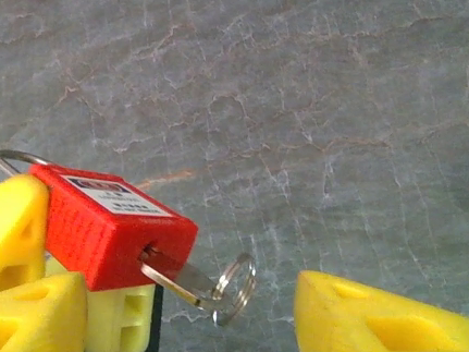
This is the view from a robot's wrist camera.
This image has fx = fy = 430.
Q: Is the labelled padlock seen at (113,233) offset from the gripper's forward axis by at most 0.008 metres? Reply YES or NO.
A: NO
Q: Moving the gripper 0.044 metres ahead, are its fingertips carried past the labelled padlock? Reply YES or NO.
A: YES
